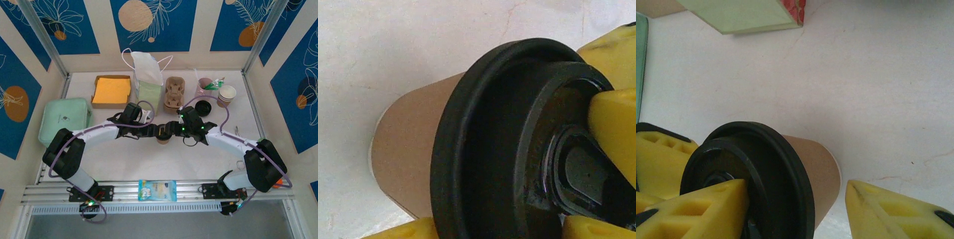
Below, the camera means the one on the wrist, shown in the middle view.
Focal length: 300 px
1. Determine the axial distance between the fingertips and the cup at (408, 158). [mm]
Along the tool axis, the cup at (408, 158) sits beyond the tool tip by 25mm.
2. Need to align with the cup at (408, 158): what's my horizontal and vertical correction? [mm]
To aim the arm at the cup at (408, 158), jog it 35mm to the left and 11mm up.
